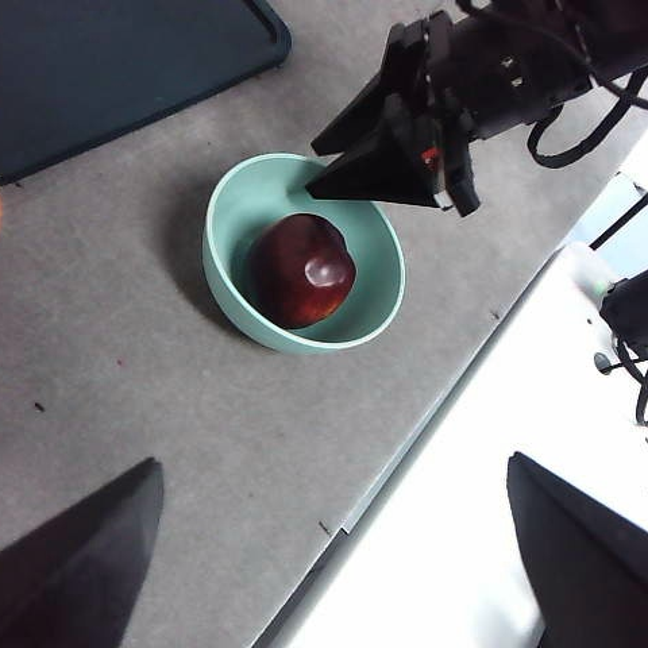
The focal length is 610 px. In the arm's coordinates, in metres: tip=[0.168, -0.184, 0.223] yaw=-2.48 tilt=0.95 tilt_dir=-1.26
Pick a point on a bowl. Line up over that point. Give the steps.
Bowl: pixel (262, 189)
Going straight down, the gripper lands at: (150, 588)
Gap right in the picture ≈ 0.027 m
Gap up in the picture ≈ 0.216 m
Picture right, in the arm's axes = (cos(yaw), sin(yaw)) = (cos(-2.48), sin(-2.48)) = (-0.789, -0.614)
Picture up, in the arm's axes = (-sin(yaw), cos(yaw)) = (0.614, -0.789)
Move = gap right × picture right + gap up × picture up = 0.027 × (-0.789, -0.614) + 0.216 × (0.614, -0.789) = (0.111, -0.187) m
Goal = tip + move = (0.168, -0.184) + (0.111, -0.187) = (0.279, -0.371) m
Length of the move = √(0.111² + (-0.187)²) = 0.217 m
Lined up before moving (within 0.02 m)? 0.217 ≥ 0.02, so no
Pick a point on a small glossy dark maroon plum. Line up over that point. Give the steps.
Small glossy dark maroon plum: pixel (301, 263)
Going straight down, the gripper lands at: (150, 588)
Gap right in the picture ≈ 0.046 m
Gap up in the picture ≈ 0.159 m
Picture right, in the arm's axes = (cos(yaw), sin(yaw)) = (cos(-2.48), sin(-2.48)) = (-0.789, -0.614)
Picture up, in the arm's axes = (-sin(yaw), cos(yaw)) = (0.614, -0.789)
Move = gap right × picture right + gap up × picture up = 0.046 × (-0.789, -0.614) + 0.159 × (0.614, -0.789) = (0.061, -0.154) m
Goal = tip + move = (0.168, -0.184) + (0.061, -0.154) = (0.229, -0.338) m
Length of the move = √(0.061² + (-0.154)²) = 0.166 m
Lined up before moving (within 0.02 m)? 0.166 ≥ 0.02, so no
